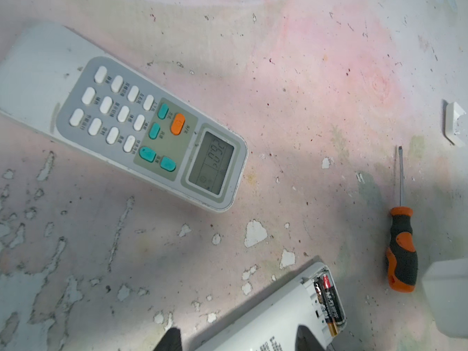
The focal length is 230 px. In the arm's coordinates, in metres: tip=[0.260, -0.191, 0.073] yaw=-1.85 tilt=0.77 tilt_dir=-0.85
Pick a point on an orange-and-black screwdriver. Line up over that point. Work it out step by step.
Orange-and-black screwdriver: pixel (401, 247)
Going straight down, the gripper lands at: (186, 302)
Gap right in the picture ≈ 0.208 m
Gap up in the picture ≈ 0.028 m
Picture right, in the arm's axes = (cos(yaw), sin(yaw)) = (cos(-1.85), sin(-1.85)) = (-0.276, -0.961)
Picture up, in the arm's axes = (-sin(yaw), cos(yaw)) = (0.961, -0.276)
Move = gap right · picture right + gap up · picture up = 0.208 · (-0.276, -0.961) + 0.028 · (0.961, -0.276) = (-0.031, -0.208) m
New position = tip + move = (0.260, -0.191) + (-0.031, -0.208) = (0.229, -0.399) m
Length of the move = √((-0.031)² + (-0.208)²) = 0.210 m
Lined up before moving (within 0.02 m)? 0.210 ≥ 0.02, so no
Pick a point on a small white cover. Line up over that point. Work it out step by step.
Small white cover: pixel (453, 124)
Going straight down, the gripper lands at: (186, 302)
Gap right in the picture ≈ 0.381 m
Gap up in the picture ≈ 0.188 m
Picture right, in the arm's axes = (cos(yaw), sin(yaw)) = (cos(-1.85), sin(-1.85)) = (-0.276, -0.961)
Picture up, in the arm's axes = (-sin(yaw), cos(yaw)) = (0.961, -0.276)
Move = gap right · picture right + gap up · picture up = 0.381 · (-0.276, -0.961) + 0.188 · (0.961, -0.276) = (0.076, -0.418) m
New position = tip + move = (0.260, -0.191) + (0.076, -0.418) = (0.336, -0.609) m
Length of the move = √(0.076² + (-0.418)²) = 0.425 m
Lined up before moving (within 0.02 m)? 0.425 ≥ 0.02, so no
